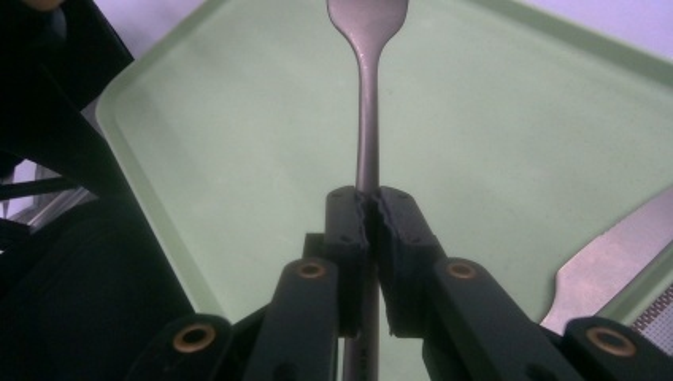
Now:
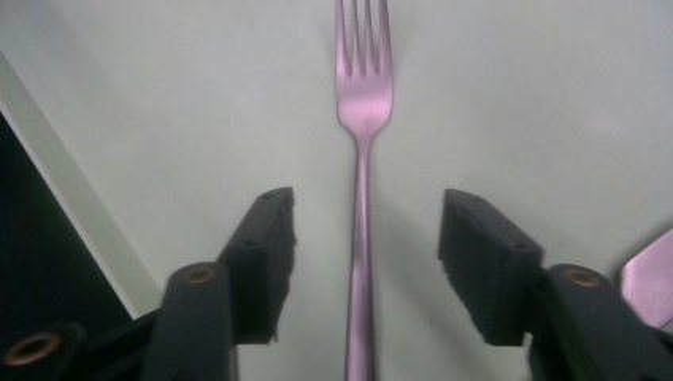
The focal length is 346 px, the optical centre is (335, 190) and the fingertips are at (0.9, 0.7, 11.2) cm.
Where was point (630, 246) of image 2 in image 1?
[563, 258]
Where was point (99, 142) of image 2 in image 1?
[188, 204]
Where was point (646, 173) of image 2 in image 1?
[570, 204]
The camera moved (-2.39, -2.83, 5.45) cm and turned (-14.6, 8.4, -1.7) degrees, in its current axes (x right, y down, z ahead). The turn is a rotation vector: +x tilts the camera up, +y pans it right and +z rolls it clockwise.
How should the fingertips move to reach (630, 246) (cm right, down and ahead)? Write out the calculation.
Same point in image 1: (563, 258)
Lens distortion: small
Without the rotation = (563, 258) rotated by (14.6, -8.4, 1.7) degrees = (492, 172)
Shift in x = 492 - 630 = -138 px
Pixels from centre = 492 - 335 = 157 px
Depth = (focal length · move right - pixels from centre · move ahead) / shift = (346 · (-2.39) - 157 · 5.45) / (-138) = (-826.94 - 855.65) / (-138) = -1682.59 / (-138) = 12.2 cm
Right of the camera = (x - centre x) · depth / focal length = (630 - 335) · 12.2 / 346 = 10.4 cm
Down from the camera = (y - centre y) · depth / focal length = (246 - 190) · 12.2 / 346 = 2.0 cm
Offset = (right, down, depth) - fingertips = (10.4, 2.0, 12.2) - (0.9, 0.7, 11.2) = (9.5, 1.3, 1.0) cm
Would closing now pinch that exact spot? no
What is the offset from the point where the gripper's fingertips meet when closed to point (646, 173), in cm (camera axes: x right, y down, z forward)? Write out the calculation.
Same point in image 1: (570, 204)
Lens distortion: small
Without the rotation = (570, 204) rotated by (14.6, -8.4, 1.7) degrees = (506, 123)
Shift in x = 506 - 646 = -140 px
Pixels from centre = 506 - 335 = 171 px
Depth = (focal length · move right - pixels from centre · move ahead) / shift = (346 · (-2.39) - 171 · 5.45) / (-140) = (-826.94 - 931.95) / (-140) = -1758.89 / (-140) = 12.6 cm
Right of the camera = (x - centre x) · depth / focal length = (646 - 335) · 12.6 / 346 = 11.3 cm
Down from the camera = (y - centre y) · depth / focal length = (173 - 190) · 12.6 / 346 = -0.6 cm
Offset = (right, down, depth) - fingertips = (11.3, -0.6, 12.6) - (0.9, 0.7, 11.2) = (10.4, -1.3, 1.4) cm
Would closing now pinch that exact spot? no
